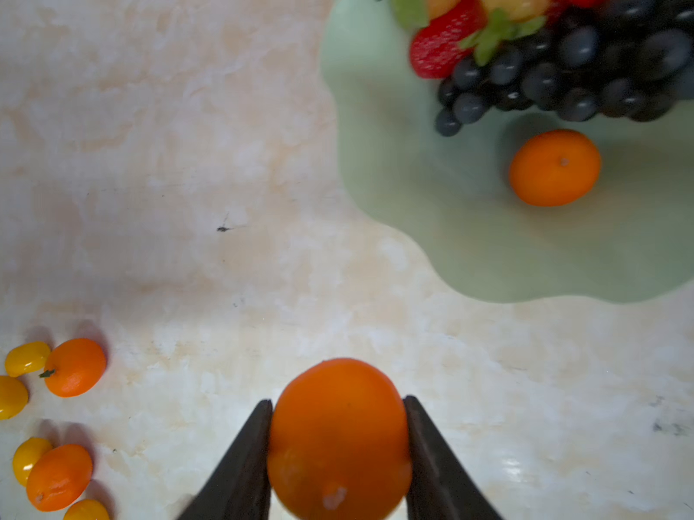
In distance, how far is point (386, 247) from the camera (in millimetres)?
215

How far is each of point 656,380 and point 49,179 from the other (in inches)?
19.68

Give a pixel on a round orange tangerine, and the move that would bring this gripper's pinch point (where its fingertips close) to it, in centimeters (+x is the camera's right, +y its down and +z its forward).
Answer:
[339,441], offset (0.2, -0.3, -2.1)

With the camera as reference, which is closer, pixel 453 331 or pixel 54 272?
pixel 453 331

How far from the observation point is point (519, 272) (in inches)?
5.74

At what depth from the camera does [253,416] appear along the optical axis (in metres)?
0.085

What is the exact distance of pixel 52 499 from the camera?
0.233m

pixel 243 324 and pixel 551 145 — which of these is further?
pixel 243 324

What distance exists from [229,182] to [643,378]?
1.023 ft

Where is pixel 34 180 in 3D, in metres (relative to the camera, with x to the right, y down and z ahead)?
(-0.302, -0.072, 0.268)

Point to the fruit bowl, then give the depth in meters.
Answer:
(519, 261), 0.150 meters

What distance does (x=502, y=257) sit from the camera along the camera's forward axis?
0.154m

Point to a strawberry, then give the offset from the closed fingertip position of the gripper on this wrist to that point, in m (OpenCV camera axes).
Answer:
[442,44], offset (0.062, -0.169, 0.078)

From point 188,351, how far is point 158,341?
3.1 cm

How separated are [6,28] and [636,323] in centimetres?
59.2

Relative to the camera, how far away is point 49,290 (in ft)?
0.874

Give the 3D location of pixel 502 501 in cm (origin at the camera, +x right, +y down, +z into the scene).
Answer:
(10.3, 14.9, 20.4)

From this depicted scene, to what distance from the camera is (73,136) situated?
26.1 centimetres

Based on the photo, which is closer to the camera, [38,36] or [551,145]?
[551,145]

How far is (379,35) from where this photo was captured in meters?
0.173
